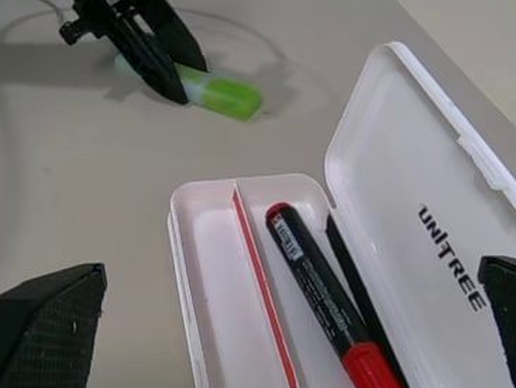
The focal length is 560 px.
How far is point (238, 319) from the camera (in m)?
0.274
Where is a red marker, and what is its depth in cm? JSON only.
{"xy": [361, 356], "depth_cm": 24.4}
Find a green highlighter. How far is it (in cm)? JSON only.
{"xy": [229, 98], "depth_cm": 37.5}
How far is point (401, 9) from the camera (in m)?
0.524
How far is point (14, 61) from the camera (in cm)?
40.7
